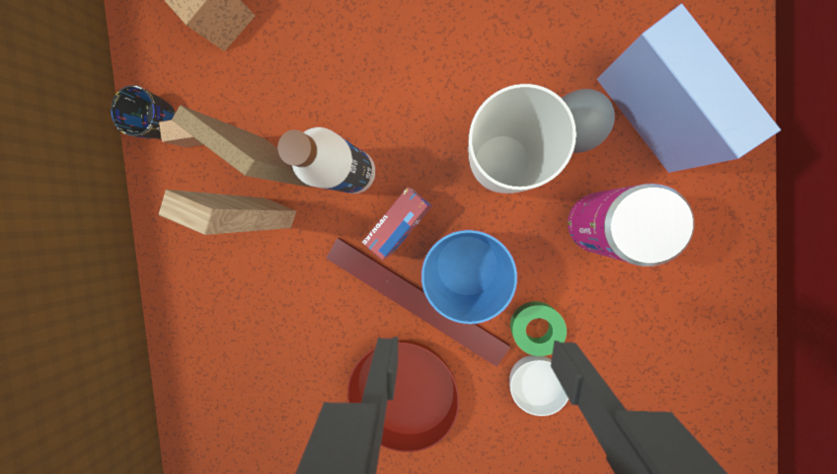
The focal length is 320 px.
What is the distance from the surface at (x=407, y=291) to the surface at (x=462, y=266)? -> 8.0 cm
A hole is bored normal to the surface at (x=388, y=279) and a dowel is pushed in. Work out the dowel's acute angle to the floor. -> 90°
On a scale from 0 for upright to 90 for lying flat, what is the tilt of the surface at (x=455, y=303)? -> 9°
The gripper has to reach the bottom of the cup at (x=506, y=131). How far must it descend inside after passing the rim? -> 13.2 cm
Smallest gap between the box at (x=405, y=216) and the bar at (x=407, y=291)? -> 1.8 cm
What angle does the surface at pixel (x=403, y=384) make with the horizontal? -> 0°
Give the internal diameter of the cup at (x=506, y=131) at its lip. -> 8.2 cm
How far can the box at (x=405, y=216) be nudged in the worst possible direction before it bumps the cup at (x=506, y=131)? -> 6.0 cm
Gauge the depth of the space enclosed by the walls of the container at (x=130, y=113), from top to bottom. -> 3.6 cm
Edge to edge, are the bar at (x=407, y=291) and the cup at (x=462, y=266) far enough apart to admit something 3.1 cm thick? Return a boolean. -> False
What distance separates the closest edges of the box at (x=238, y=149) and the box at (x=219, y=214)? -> 3.7 cm
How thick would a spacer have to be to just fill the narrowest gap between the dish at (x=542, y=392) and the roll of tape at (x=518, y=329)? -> 0.5 cm
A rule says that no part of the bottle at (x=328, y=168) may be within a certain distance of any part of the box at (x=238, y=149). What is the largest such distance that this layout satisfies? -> 2.4 cm
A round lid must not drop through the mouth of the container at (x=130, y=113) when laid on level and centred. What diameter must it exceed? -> 6.2 cm
